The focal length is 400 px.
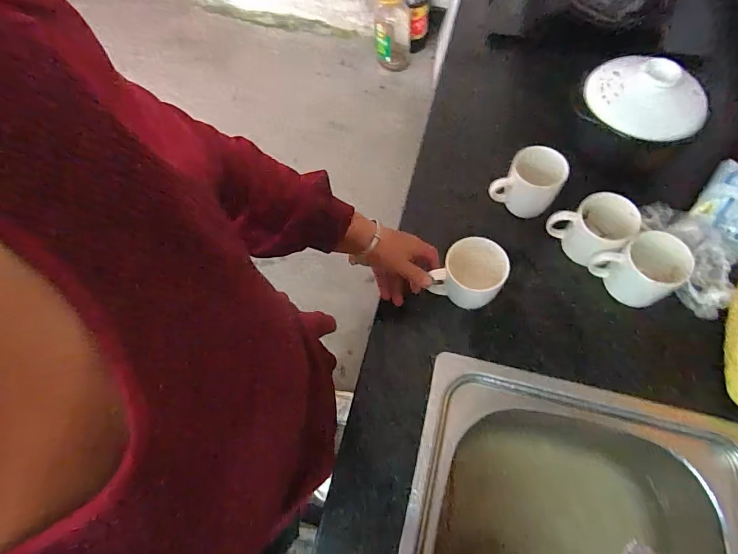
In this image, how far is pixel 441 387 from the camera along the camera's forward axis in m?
0.53

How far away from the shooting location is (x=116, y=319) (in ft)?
0.60

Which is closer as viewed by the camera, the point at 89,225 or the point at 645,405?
the point at 89,225

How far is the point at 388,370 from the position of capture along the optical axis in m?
0.55

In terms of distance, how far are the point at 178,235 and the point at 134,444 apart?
98 mm

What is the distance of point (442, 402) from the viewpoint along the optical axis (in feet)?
1.73

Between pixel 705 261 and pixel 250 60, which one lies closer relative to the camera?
pixel 705 261

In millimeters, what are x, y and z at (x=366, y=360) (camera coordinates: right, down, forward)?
(-3, 114, 558)

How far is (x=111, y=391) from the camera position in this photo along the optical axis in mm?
179

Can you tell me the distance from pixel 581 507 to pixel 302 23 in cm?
221.8

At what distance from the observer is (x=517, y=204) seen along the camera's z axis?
60.5cm

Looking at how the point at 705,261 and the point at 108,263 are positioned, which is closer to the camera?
the point at 108,263

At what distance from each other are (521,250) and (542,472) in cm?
33.6

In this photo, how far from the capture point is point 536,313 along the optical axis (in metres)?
0.57

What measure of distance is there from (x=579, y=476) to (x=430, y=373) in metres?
0.28

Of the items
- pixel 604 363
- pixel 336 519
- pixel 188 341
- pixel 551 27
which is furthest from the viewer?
pixel 551 27

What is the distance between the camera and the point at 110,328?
0.18 metres

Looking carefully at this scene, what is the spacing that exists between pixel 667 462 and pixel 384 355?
40.5 cm

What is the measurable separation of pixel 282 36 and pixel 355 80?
18.63 inches

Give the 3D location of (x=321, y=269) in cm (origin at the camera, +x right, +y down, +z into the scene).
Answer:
(-16.5, -2.7, 143.2)

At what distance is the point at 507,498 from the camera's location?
604mm

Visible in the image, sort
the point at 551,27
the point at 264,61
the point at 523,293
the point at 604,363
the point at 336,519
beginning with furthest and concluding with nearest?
1. the point at 264,61
2. the point at 551,27
3. the point at 523,293
4. the point at 604,363
5. the point at 336,519

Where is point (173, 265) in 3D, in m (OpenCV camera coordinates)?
(-0.097, -0.006, 0.204)
